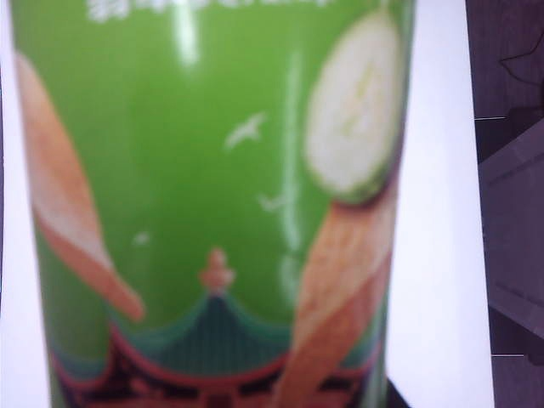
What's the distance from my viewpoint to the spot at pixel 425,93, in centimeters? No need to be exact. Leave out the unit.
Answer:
35
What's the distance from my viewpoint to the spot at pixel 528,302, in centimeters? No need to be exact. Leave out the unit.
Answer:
64
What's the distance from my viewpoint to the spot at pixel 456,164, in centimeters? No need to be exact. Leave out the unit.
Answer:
34
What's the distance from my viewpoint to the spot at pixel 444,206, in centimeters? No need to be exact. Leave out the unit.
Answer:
34
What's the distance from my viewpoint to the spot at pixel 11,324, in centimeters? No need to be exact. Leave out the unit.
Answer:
37
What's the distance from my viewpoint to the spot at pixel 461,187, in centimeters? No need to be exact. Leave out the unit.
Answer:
34
